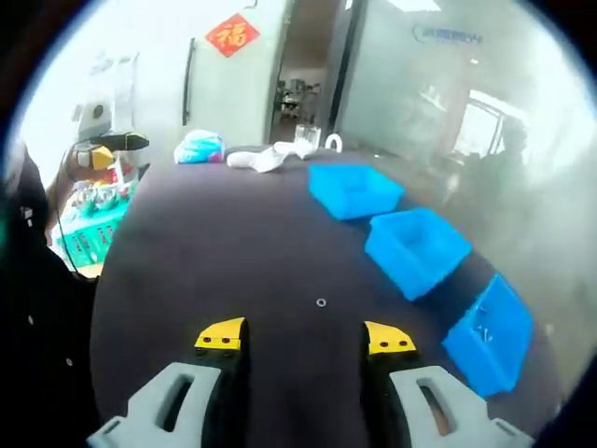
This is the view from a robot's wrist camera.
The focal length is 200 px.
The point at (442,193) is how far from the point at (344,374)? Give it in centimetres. Approx. 50.0 centimetres.
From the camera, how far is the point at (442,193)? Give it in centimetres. Approx. 44.1 centimetres.
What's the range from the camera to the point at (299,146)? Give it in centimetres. Approx. 54.7 centimetres.
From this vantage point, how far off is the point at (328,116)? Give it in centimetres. Approx. 72.3 centimetres.
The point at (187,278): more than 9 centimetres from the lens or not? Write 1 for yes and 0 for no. 1
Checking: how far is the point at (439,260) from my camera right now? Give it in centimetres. Approx. 28.5 centimetres.
